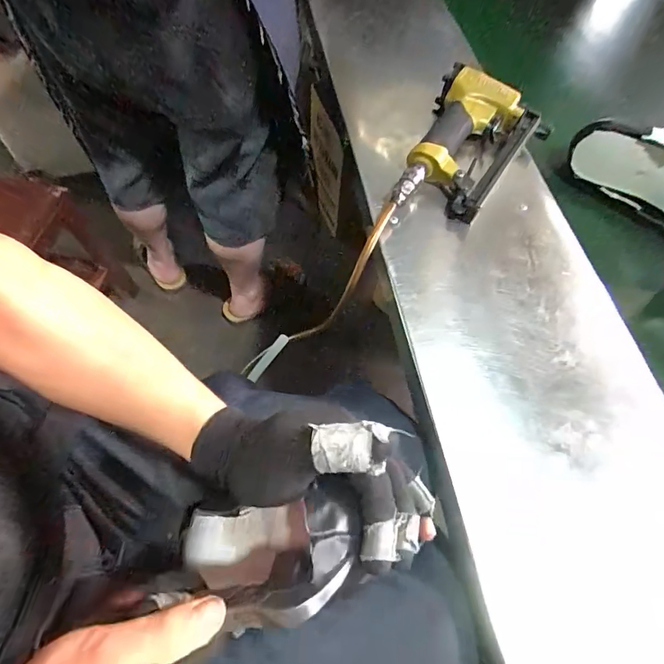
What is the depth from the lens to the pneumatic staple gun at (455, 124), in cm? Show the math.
Edges: (507, 84), (447, 216)
Real span parallel to the image plane ≈ 16.8 cm
Span in the image = √((507 - 447)² + (216 - 84)²) = 145 px
Focal length ≈ 430 px
Depth = focal length × real span / span in the image = 430 × 16.8 / 145 = 49.8 cm
